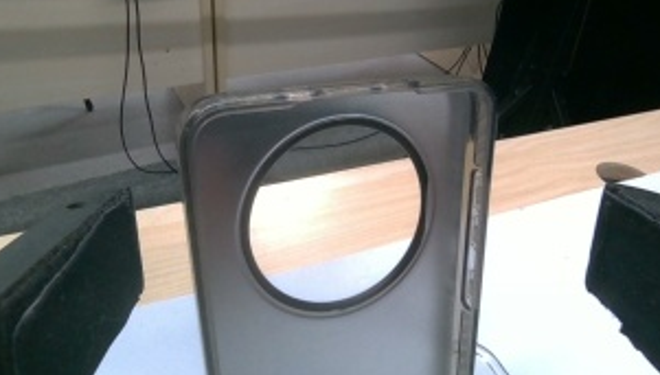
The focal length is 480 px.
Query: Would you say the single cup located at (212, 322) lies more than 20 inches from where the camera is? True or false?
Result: I can't spot any single cup.
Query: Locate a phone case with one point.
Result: (334, 281)
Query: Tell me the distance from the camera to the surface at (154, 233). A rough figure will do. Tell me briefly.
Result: It's 12 inches away.
